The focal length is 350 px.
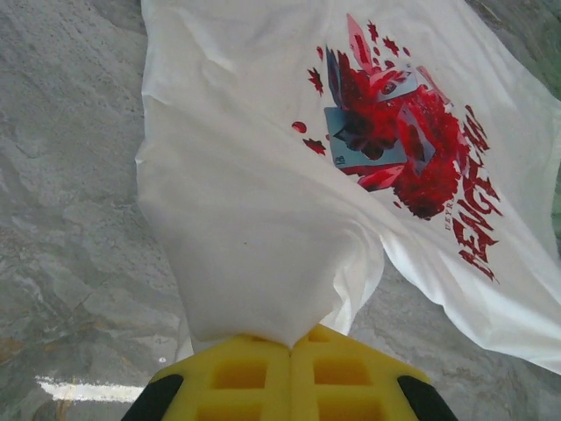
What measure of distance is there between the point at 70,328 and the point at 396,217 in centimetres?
28.8

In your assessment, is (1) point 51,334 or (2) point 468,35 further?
(2) point 468,35

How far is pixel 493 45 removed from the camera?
491 millimetres

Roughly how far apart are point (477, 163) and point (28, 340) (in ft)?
1.612

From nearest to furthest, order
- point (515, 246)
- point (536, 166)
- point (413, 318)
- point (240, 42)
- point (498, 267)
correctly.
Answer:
1. point (240, 42)
2. point (413, 318)
3. point (498, 267)
4. point (515, 246)
5. point (536, 166)

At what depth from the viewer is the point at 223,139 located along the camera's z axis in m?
0.263

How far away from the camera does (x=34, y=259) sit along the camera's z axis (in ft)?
0.720

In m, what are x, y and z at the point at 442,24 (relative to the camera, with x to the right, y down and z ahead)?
(0.202, -0.239, 0.437)

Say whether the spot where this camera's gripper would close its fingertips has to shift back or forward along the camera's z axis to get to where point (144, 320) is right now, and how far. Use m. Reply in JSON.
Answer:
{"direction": "forward", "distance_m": 0.155}

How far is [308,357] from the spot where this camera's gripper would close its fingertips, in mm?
24

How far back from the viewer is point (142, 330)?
9.71 inches

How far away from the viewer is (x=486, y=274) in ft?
1.280

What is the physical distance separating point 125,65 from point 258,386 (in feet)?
0.850

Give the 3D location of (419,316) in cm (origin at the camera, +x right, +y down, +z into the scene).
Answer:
(14.9, 11.6, 37.9)

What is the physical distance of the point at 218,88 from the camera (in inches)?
10.97

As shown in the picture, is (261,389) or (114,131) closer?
(261,389)

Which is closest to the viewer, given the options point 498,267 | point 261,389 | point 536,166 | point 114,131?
point 261,389

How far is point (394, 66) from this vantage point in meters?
0.388

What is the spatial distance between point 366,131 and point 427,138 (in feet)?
0.300

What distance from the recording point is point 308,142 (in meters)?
0.323

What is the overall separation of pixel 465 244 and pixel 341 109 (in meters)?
0.212

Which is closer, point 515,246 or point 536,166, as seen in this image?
point 515,246

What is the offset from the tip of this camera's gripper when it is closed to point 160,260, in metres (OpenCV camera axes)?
(-0.094, 0.002, 0.163)

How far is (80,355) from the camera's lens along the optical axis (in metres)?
0.227

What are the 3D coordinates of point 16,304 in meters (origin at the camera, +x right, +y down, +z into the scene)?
(-0.169, 0.059, 0.213)

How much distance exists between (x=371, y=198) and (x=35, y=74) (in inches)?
11.02

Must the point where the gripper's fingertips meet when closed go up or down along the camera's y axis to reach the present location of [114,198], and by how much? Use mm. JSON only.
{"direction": "up", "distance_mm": 44}
